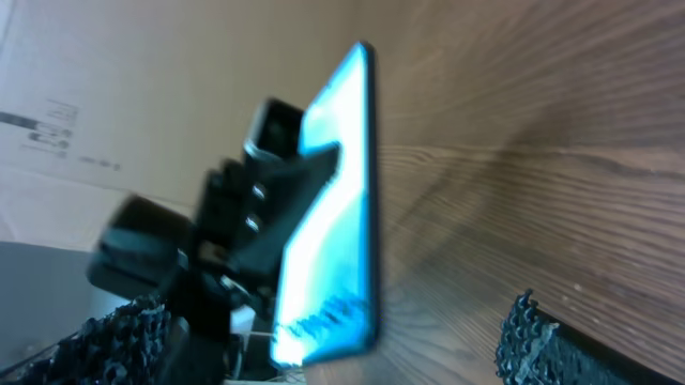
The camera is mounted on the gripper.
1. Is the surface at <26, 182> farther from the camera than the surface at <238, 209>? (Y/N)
Y.
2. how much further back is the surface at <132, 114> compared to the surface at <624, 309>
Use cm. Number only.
58.7
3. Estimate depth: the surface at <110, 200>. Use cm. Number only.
76.6
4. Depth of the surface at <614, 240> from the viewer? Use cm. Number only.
18.8
